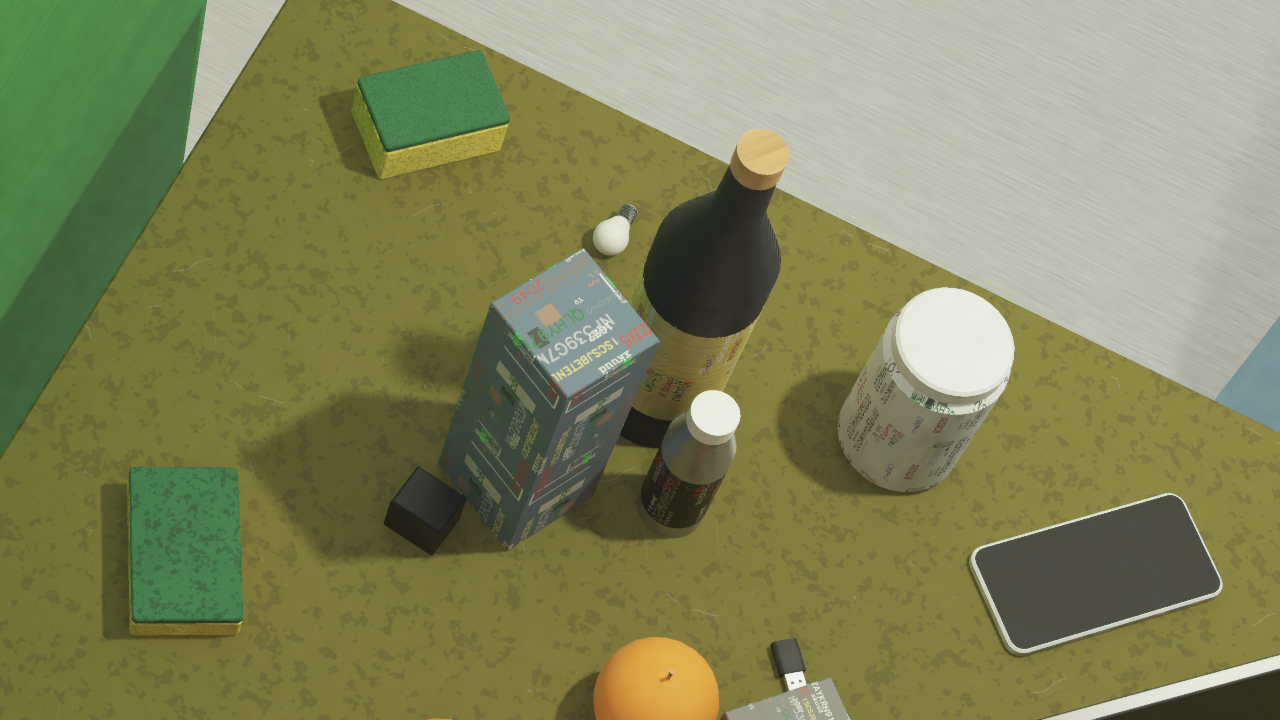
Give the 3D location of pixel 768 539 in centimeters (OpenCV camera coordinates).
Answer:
(8.1, 11.3, 204.7)

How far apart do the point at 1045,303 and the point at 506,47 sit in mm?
584

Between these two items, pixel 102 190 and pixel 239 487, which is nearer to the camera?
pixel 239 487

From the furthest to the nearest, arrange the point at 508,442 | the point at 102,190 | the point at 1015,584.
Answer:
the point at 102,190, the point at 1015,584, the point at 508,442

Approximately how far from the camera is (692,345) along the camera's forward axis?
1940 mm

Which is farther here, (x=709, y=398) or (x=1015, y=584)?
(x=1015, y=584)

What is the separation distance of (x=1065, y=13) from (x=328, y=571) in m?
1.583

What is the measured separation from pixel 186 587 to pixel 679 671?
29.6 cm

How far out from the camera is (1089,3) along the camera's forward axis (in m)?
3.360

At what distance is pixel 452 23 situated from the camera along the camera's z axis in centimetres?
319.2

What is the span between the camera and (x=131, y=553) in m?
1.931

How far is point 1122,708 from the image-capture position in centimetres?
149.9

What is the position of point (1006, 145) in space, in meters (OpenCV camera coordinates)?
(0.367, -0.215, 3.256)

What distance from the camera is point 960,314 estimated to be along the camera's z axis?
1.990m

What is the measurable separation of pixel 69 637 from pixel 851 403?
0.508 m

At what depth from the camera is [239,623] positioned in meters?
1.931

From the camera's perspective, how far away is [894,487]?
2.070m
